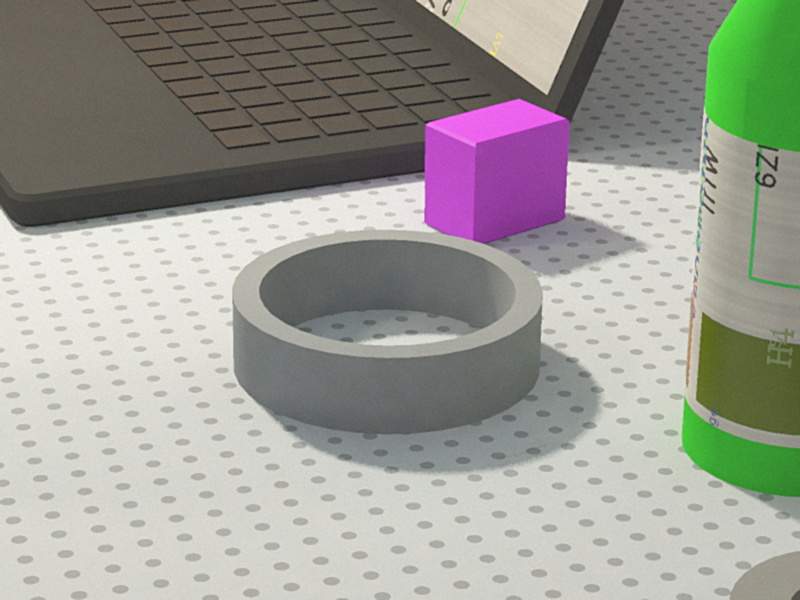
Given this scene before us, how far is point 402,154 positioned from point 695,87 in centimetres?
15.5

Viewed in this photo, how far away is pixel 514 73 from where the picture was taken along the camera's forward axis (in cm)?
88.7

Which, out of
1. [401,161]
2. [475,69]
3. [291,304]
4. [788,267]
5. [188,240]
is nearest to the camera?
[788,267]

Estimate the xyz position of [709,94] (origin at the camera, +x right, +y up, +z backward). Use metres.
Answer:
(0.081, 0.054, -0.614)

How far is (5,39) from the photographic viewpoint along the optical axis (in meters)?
0.940

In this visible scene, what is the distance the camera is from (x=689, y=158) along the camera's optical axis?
86.3cm

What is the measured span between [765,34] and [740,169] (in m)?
0.036

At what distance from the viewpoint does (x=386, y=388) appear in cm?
65.7

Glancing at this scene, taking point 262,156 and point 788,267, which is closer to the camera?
point 788,267

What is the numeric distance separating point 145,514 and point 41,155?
0.238m

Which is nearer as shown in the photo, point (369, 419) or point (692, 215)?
point (369, 419)

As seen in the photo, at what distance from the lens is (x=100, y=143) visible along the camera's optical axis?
2.742ft

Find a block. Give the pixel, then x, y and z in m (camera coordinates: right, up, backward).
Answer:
(496, 171), at (0.032, 0.043, -0.778)

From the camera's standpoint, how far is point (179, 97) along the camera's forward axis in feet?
2.886

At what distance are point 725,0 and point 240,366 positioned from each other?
16.94 inches

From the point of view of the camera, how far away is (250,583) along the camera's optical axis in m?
0.589

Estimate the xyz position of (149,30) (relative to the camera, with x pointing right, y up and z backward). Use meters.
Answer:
(-0.101, 0.109, -0.950)

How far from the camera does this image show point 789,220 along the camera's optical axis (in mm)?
601
